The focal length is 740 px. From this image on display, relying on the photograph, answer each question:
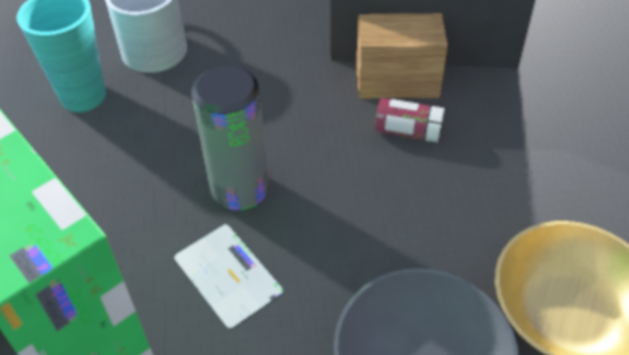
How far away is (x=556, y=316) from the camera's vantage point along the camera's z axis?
596mm

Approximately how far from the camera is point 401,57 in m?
0.71

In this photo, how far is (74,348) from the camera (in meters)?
0.37

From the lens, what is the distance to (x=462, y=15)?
732 mm

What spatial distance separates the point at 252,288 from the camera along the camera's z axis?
24.46 inches

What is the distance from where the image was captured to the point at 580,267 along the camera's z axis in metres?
0.62
